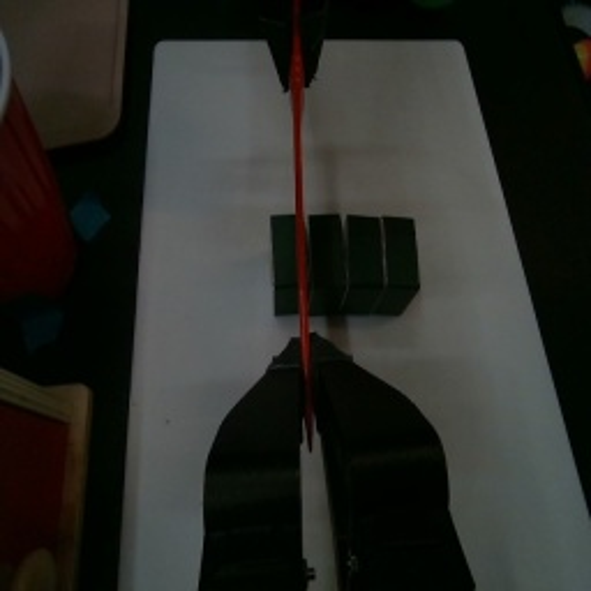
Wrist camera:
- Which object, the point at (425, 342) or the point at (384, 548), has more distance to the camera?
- The point at (425, 342).
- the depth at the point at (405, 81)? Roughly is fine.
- Roughly 290mm.
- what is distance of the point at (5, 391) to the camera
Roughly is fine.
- Roughly 158mm.
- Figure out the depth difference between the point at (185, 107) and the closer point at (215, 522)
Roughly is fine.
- Roughly 204mm.
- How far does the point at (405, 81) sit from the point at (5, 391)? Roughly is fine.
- Roughly 305mm.
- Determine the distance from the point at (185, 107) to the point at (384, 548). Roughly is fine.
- Roughly 274mm.
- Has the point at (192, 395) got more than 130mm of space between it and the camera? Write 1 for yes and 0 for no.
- 1
